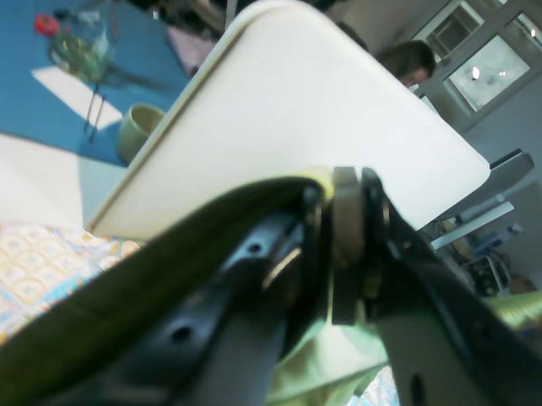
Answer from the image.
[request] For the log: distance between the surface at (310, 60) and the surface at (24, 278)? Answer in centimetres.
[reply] 44.1
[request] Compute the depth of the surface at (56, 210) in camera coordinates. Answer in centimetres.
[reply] 59.9
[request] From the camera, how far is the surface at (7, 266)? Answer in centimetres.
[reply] 51.8
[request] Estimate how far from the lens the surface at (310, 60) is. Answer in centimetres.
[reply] 41.8
